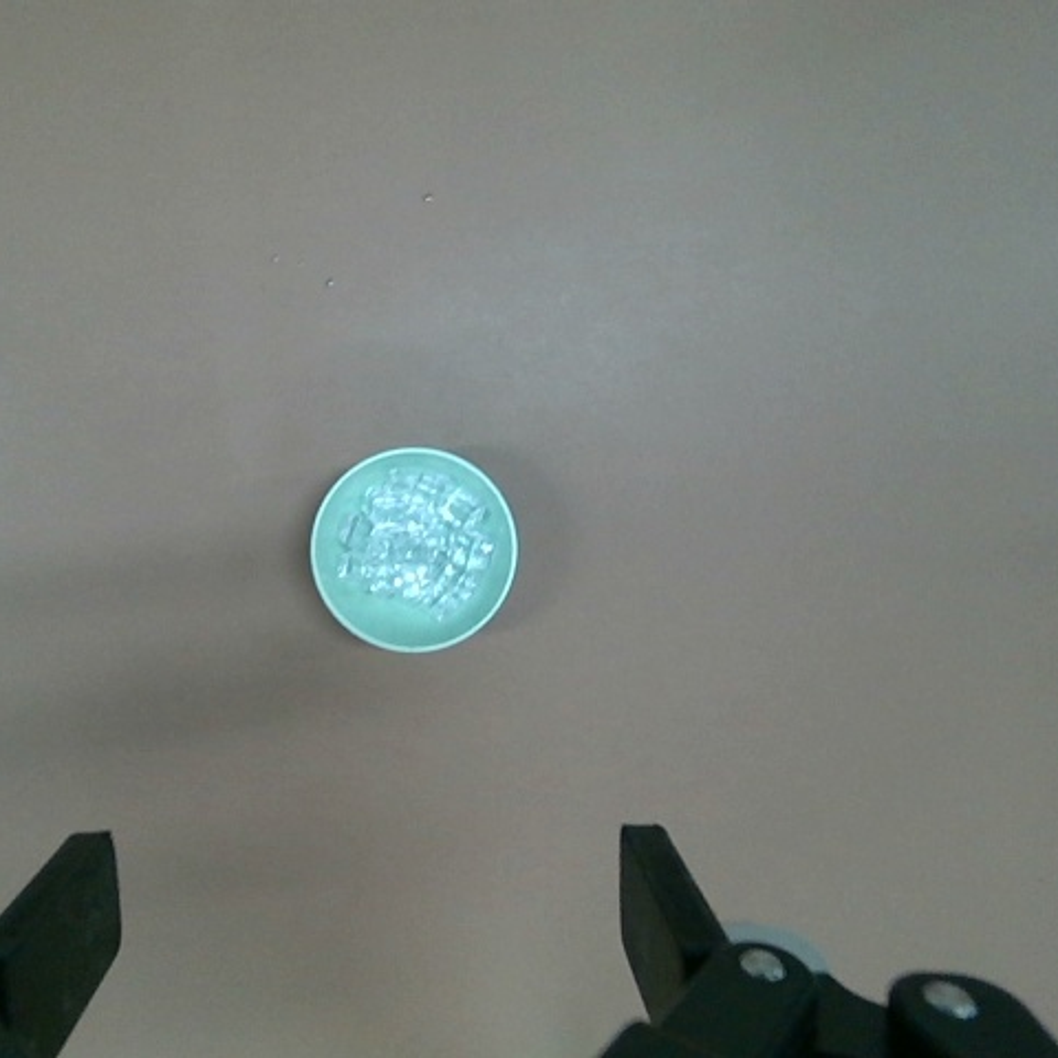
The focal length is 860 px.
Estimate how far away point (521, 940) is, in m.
0.654
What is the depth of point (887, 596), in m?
0.623
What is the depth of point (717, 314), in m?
0.594
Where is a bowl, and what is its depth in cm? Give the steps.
Pixel: (393, 622)
Edges: (311, 549), (516, 549)
Size in the image = 516 - 311 = 205 px
Real size ≈ 13.7 cm
Depth = focal length * real size / size in the image = 860 * 13.7 / 205 = 57.5 cm
